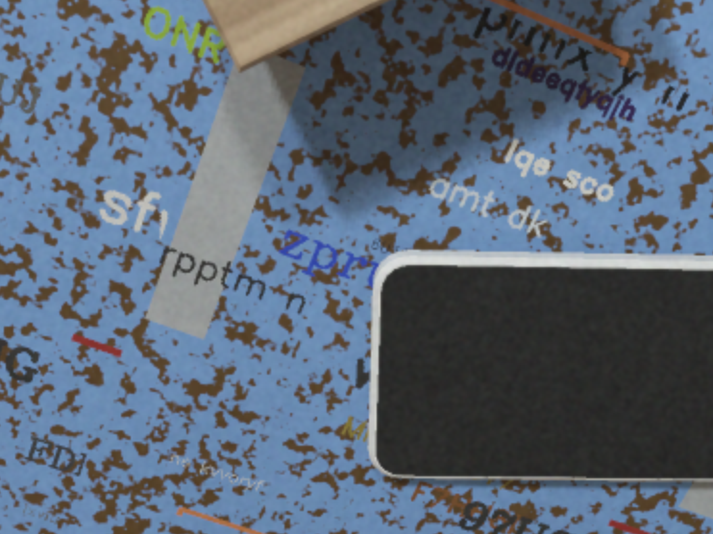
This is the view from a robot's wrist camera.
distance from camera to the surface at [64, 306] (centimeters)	24.0
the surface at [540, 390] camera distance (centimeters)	24.1
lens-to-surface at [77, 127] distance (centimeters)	22.4
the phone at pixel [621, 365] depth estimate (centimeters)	23.9
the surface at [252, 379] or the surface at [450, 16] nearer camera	surface at [450, 16]
